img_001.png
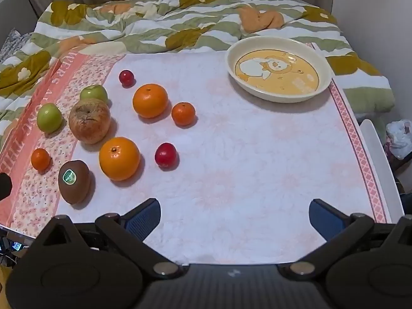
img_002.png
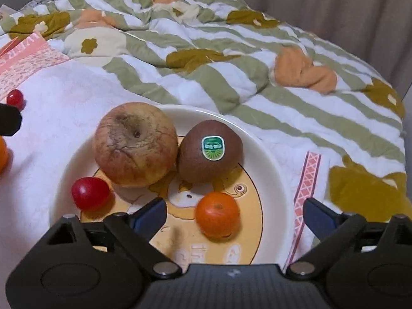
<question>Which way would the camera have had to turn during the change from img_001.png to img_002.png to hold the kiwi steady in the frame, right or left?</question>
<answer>right</answer>
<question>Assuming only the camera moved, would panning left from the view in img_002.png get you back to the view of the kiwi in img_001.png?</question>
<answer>no</answer>
